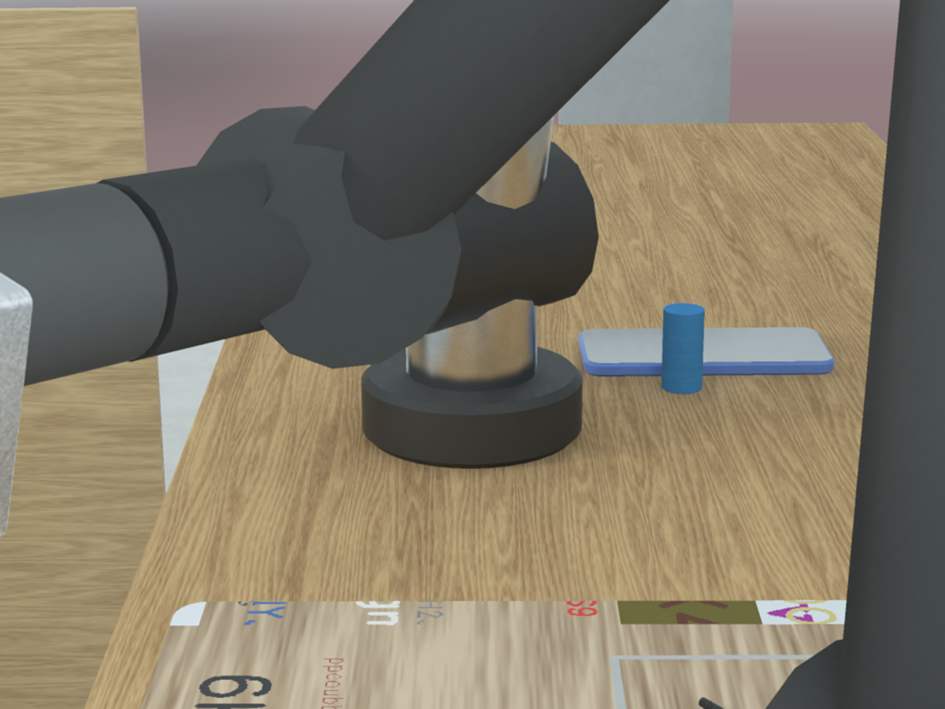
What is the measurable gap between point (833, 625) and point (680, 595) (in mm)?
70

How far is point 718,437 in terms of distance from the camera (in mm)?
1038

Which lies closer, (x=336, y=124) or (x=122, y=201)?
(x=122, y=201)

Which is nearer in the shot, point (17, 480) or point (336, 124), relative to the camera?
point (336, 124)

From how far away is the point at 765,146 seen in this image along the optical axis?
5.783ft

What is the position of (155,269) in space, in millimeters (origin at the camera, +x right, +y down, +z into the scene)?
(-75, -20, 453)

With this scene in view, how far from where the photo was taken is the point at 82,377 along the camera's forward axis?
166.7 centimetres

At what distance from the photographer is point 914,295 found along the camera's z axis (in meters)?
0.42

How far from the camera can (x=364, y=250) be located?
49.6 cm

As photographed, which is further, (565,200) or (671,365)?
(671,365)

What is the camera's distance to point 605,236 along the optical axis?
4.759ft

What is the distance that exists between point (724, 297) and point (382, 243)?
82.0cm

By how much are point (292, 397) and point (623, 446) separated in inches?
7.92

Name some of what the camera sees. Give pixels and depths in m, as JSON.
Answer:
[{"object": "cylinder", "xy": [683, 348], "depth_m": 1.097}]

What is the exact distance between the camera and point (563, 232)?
996 millimetres

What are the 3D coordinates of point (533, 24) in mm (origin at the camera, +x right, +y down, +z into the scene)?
(14, -78, 452)

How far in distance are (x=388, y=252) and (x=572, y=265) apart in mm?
516

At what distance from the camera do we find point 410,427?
0.99 metres
